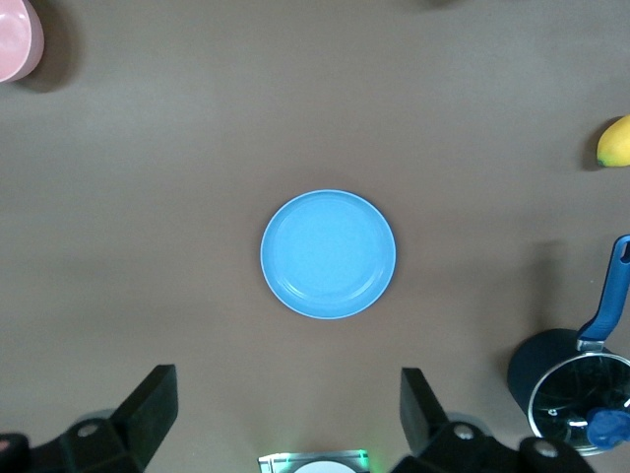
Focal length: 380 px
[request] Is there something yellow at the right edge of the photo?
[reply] Yes, there is.
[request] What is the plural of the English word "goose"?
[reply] Geese
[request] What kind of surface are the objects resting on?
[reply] They are resting on a plain, greyish-brown flat surface.
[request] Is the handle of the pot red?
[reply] No, the pot's handle is blue.
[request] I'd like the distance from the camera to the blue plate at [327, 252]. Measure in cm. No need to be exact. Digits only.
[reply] 57
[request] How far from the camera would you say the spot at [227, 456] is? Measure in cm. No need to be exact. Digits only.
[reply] 67
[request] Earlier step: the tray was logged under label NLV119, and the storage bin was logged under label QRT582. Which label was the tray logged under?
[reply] The tray was logged under label NLV119.
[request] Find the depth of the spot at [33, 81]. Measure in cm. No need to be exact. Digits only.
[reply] 53
